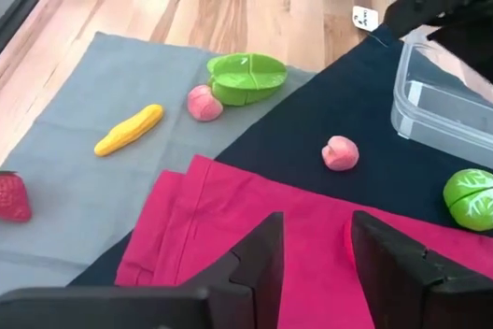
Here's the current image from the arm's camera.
Measured along the approach axis, the fingertips are short of the grey cloth near (75,210) by 10.1 centimeters.
From the fingertips, the distance to the strawberry near (8,195) comes to 21.8 centimeters.
The move that takes the tool tip to the red cloth near (298,235), in its own frame, is 0.5 centimeters left, 7.1 centimeters down and 10.3 centimeters forward.
